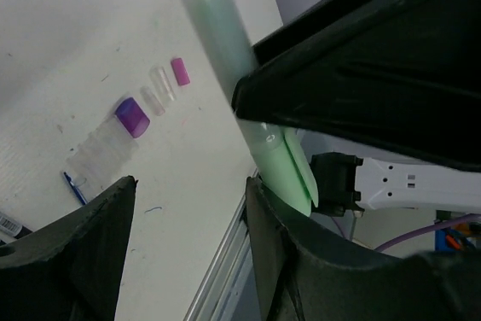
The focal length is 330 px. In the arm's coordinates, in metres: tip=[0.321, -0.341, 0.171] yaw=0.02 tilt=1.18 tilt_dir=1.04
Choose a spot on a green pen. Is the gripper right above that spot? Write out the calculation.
Green pen: pixel (224, 44)
Where the gripper would land: (30, 164)
Offset right in the picture: about -0.027 m, ignoring height (the point only appears right of the landing spot because of the viewpoint)
Offset up in the picture: about 0.048 m
Picture right, in the arm's axes = (cos(yaw), sin(yaw)) = (cos(0.02), sin(0.02)) = (1.000, 0.020)
Picture up, in the arm's axes = (-sin(yaw), cos(yaw)) = (-0.020, 1.000)
Move = offset right * picture right + offset up * picture up = -0.027 * (1.000, 0.020) + 0.048 * (-0.020, 1.000) = (-0.028, 0.047) m
New position = tip + move = (0.321, -0.341) + (-0.028, 0.047) = (0.293, -0.294) m
Length of the move = sqrt((-0.028)^2 + 0.047^2) = 0.055 m
Lined up (within 0.02 m)? 0.055 >= 0.02, so no
